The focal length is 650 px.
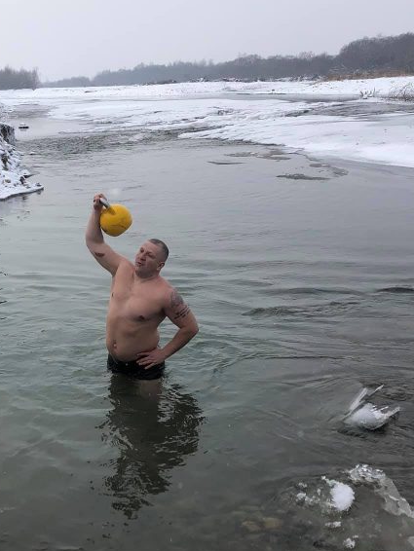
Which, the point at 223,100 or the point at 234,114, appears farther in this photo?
the point at 223,100

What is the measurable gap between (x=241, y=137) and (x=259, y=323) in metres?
20.3

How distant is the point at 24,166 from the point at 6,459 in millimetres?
16747

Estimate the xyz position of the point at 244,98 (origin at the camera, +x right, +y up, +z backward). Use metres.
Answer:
(3.35, 16.23, -59.71)

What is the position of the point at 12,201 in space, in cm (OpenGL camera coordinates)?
(-428, 164, -1405)

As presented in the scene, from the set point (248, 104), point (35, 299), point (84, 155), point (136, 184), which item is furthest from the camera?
point (248, 104)

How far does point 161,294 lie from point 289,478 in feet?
5.42

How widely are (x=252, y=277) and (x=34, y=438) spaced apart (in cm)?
430

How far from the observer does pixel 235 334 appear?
6555 millimetres

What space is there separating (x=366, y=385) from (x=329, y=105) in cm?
3818

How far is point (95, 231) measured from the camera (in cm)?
530

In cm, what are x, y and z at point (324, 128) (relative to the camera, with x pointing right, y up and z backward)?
(461, 580, -2597)

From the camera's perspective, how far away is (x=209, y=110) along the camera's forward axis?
142ft

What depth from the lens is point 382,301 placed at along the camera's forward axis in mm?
7422

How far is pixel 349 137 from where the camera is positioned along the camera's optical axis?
22.8 metres

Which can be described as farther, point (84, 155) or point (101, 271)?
point (84, 155)

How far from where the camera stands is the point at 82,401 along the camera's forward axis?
5.17 meters

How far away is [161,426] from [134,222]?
7.08 m

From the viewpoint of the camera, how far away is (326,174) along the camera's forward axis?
1616 centimetres

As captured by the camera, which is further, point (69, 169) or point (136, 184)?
point (69, 169)

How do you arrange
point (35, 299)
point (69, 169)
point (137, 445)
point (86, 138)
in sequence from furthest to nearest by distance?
point (86, 138)
point (69, 169)
point (35, 299)
point (137, 445)

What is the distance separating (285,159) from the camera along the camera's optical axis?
19.4 metres

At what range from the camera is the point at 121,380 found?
5504mm
